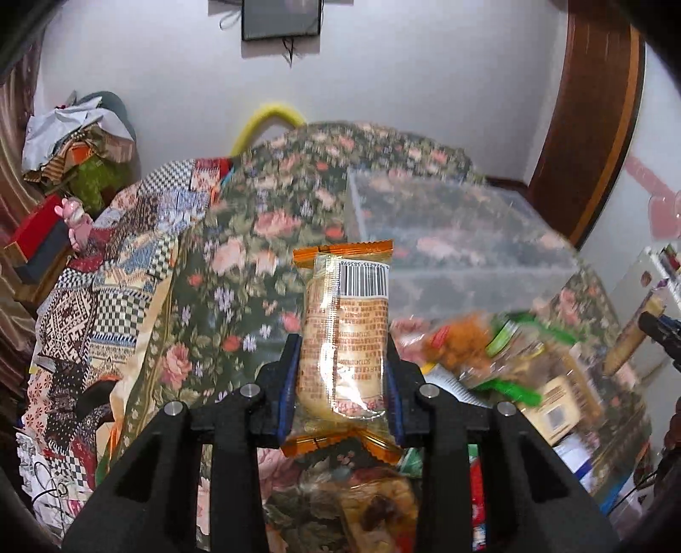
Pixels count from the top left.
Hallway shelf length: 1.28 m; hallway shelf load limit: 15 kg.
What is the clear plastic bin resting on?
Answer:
The clear plastic bin is resting on the dark floral fabric.
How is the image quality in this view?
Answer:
It is somewhat soft and hazy, with dark corners around the frame.
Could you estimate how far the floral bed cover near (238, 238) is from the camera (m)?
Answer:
0.305
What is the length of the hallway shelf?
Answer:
1.28 m
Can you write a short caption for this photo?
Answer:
A robot gripper holds up a wrapped snack in front of a surface covered in floral fabric.
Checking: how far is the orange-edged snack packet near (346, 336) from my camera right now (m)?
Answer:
0.100
